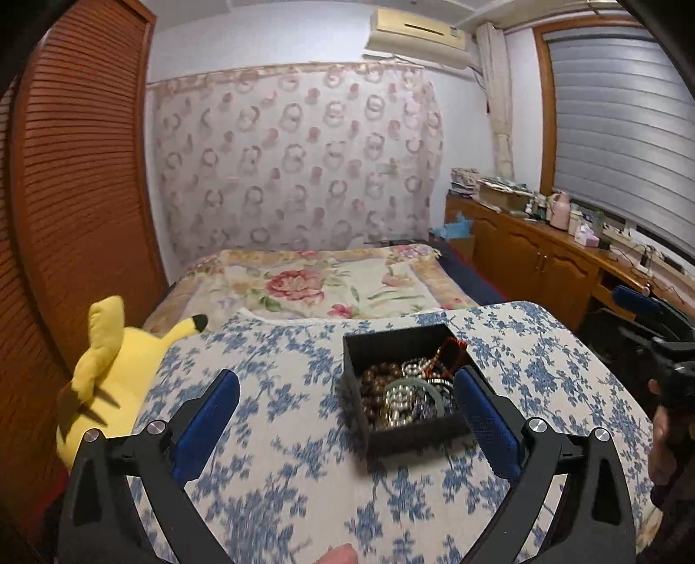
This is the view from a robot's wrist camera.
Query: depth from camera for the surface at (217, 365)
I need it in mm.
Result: 324 mm
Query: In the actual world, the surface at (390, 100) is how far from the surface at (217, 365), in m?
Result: 2.172 m
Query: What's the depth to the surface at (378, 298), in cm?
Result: 104.3 cm
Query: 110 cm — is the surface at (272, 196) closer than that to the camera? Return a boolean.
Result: False
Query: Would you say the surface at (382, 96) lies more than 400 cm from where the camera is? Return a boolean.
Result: False
